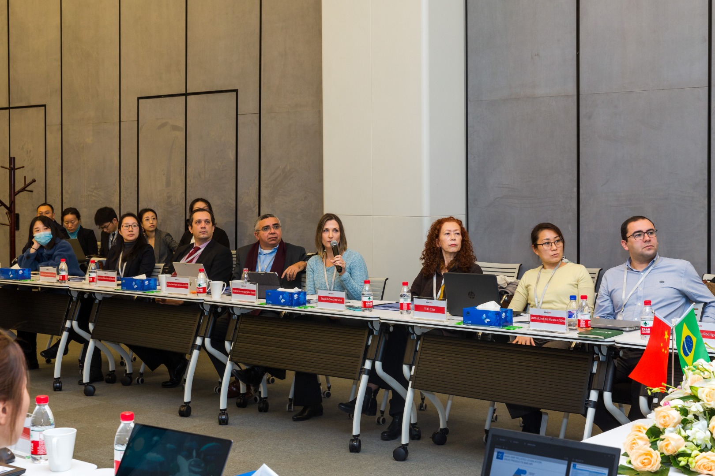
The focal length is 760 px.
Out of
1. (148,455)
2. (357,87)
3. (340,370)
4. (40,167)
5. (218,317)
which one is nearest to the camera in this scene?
(148,455)

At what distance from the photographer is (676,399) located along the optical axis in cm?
178

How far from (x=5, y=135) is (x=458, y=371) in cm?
802

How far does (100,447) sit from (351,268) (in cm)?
184

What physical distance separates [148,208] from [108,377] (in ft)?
8.21

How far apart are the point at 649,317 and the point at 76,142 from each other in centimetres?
752

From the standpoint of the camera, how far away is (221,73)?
800cm

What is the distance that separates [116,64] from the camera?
873cm

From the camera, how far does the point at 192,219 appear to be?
18.9 ft

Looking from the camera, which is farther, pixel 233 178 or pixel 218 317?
pixel 233 178

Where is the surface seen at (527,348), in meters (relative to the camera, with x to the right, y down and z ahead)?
(0.83, 0.54, 3.69)

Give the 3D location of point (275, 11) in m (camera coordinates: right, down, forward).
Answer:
(-0.83, -2.28, 7.63)

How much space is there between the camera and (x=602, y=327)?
3656 mm

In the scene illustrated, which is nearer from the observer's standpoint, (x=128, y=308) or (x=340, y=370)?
(x=340, y=370)

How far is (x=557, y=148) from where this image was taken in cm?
625

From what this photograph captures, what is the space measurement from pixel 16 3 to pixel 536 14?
676 cm

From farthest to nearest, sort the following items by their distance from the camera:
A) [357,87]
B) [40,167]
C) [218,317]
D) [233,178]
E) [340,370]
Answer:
[40,167], [233,178], [357,87], [218,317], [340,370]

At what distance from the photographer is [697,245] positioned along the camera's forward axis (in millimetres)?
5680

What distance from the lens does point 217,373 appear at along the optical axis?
604 cm

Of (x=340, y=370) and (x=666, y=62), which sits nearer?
(x=340, y=370)

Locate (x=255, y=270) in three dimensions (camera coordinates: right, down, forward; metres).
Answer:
(-0.75, 0.24, 5.59)

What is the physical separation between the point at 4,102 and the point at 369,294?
24.4 feet

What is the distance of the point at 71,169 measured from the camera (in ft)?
30.1
